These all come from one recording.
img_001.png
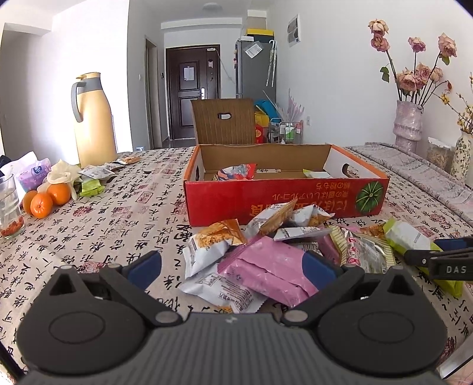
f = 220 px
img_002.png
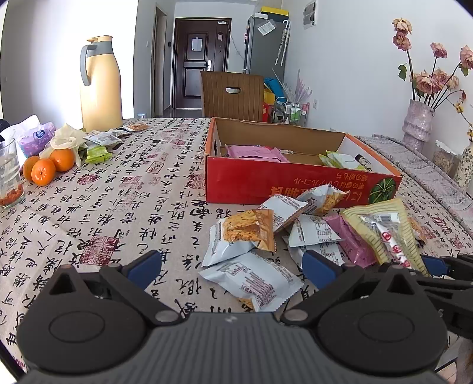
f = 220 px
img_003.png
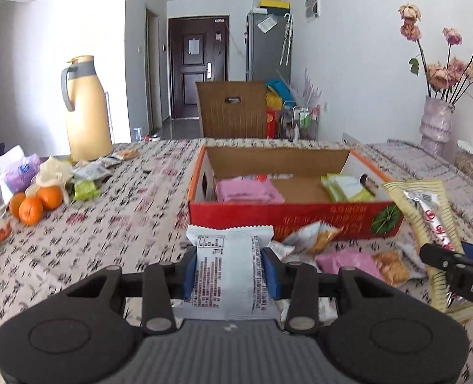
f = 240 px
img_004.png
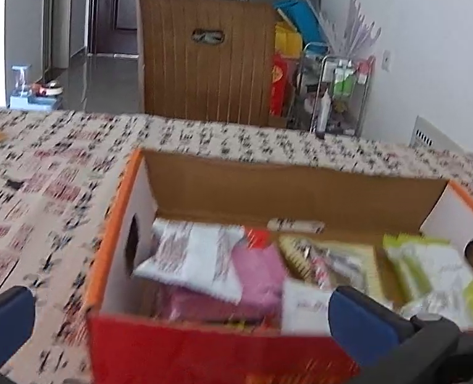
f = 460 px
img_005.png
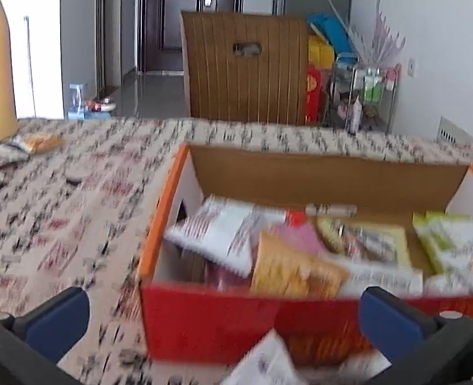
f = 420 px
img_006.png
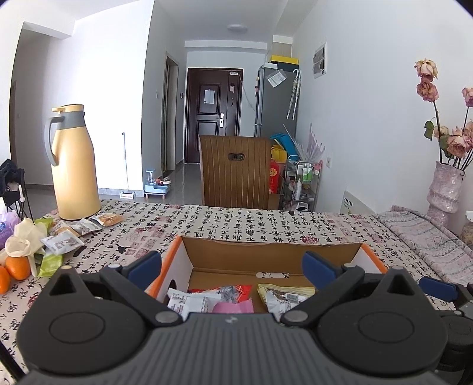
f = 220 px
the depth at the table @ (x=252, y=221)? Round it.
Its depth is about 0.6 m.

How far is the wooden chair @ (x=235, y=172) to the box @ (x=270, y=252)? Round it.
Just about 0.8 m.

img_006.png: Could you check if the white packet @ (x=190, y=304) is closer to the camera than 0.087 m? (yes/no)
No.

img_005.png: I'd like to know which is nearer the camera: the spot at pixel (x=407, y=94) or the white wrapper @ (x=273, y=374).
Closer: the white wrapper @ (x=273, y=374)

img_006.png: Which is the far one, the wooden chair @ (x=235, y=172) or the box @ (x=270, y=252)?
The wooden chair is further.

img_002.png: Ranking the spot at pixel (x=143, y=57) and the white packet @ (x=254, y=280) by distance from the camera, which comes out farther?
My answer is the spot at pixel (x=143, y=57).

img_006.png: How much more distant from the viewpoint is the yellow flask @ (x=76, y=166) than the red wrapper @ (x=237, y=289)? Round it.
It's 0.2 m farther away.

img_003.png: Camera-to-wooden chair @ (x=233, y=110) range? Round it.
1.2 m from the camera.

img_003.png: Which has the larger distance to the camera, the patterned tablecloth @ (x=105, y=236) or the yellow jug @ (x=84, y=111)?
The yellow jug is the farther one.

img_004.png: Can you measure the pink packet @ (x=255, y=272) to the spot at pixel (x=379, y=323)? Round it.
It comes to 0.2 m.

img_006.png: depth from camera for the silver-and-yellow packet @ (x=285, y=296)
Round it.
I'd estimate 0.3 m.

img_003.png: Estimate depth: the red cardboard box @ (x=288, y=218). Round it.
It's roughly 0.3 m from the lens.

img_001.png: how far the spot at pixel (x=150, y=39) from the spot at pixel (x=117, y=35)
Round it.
Looks like 1.2 m.

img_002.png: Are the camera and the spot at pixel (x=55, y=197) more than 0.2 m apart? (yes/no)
Yes.

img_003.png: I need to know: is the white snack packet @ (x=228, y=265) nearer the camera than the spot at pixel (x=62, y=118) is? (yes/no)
Yes.

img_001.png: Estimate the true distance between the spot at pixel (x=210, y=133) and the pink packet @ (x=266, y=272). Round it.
About 1.2 m.

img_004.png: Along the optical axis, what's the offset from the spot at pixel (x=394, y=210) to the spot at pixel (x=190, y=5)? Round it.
By about 0.7 m.

